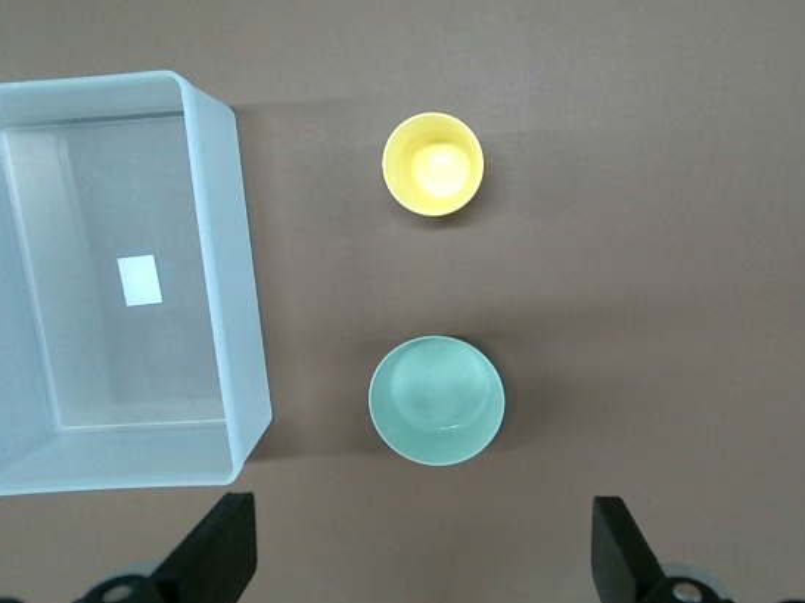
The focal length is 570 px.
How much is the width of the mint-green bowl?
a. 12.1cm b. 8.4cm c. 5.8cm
a
